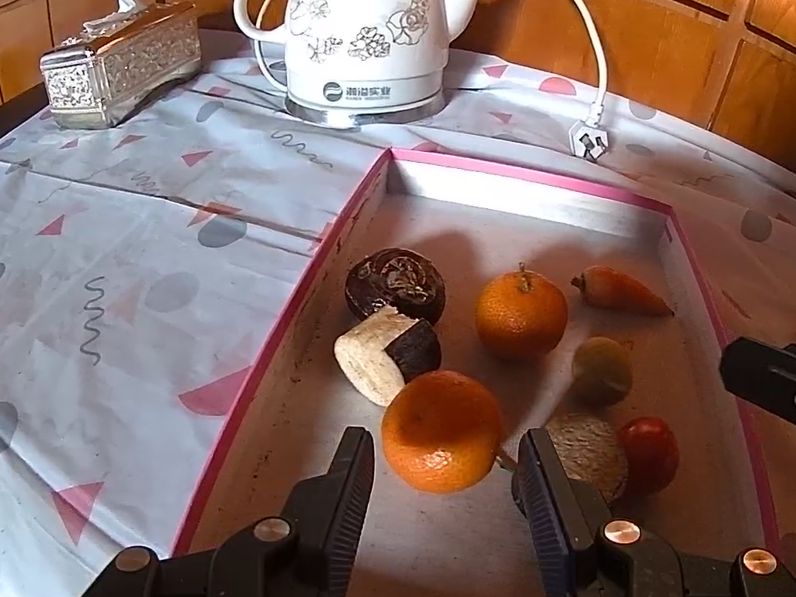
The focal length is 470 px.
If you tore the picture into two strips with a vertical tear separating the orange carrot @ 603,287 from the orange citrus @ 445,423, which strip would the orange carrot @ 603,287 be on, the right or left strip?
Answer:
right
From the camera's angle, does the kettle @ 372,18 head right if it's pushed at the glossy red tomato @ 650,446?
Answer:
yes
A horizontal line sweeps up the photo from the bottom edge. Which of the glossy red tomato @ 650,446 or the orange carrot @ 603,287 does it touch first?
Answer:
the glossy red tomato
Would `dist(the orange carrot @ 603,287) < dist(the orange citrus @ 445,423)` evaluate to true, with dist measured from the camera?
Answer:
no
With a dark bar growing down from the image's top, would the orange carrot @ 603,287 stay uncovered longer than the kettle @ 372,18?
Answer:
yes
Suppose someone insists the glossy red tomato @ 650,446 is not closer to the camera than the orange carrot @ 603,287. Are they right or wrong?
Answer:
wrong
